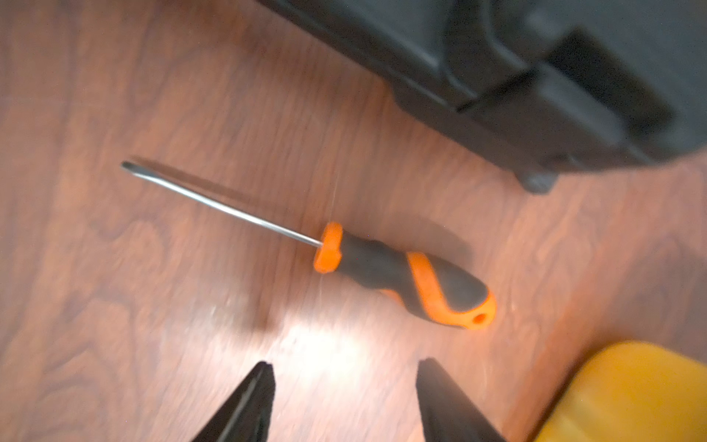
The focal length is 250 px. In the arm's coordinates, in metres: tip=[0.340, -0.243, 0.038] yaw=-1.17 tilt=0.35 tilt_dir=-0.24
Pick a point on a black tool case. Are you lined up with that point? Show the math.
Black tool case: pixel (558, 85)
Spot straight below the gripper: (336, 328)
Offset right in the image: about 0.039 m
Offset up in the image: about 0.085 m
Image right, in the arm's axes = (cos(yaw), sin(yaw)) = (cos(-1.17), sin(-1.17)) = (0.390, -0.921)
Image up, in the arm's axes = (-sin(yaw), cos(yaw)) = (0.921, 0.390)
Move = offset right * image right + offset up * image up = 0.039 * (0.390, -0.921) + 0.085 * (0.921, 0.390) = (0.093, -0.003) m
New position = tip + move = (0.340, -0.243) + (0.093, -0.003) = (0.433, -0.246) m
Length of the move = sqrt(0.093^2 + (-0.003)^2) = 0.093 m
Lined up (within 0.02 m)? 0.093 >= 0.02, so no
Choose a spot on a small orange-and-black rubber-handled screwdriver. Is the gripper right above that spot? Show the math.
Small orange-and-black rubber-handled screwdriver: pixel (440, 293)
Spot straight below the gripper: (336, 328)
Offset right in the image: about 0.038 m
Offset up in the image: about 0.024 m
Image right, in the arm's axes = (cos(yaw), sin(yaw)) = (cos(-1.17), sin(-1.17)) = (0.390, -0.921)
Image up, in the arm's axes = (-sin(yaw), cos(yaw)) = (0.921, 0.390)
Move = offset right * image right + offset up * image up = 0.038 * (0.390, -0.921) + 0.024 * (0.921, 0.390) = (0.037, -0.026) m
New position = tip + move = (0.340, -0.243) + (0.037, -0.026) = (0.377, -0.269) m
Length of the move = sqrt(0.037^2 + (-0.026)^2) = 0.045 m
Lined up (within 0.02 m)? 0.045 >= 0.02, so no
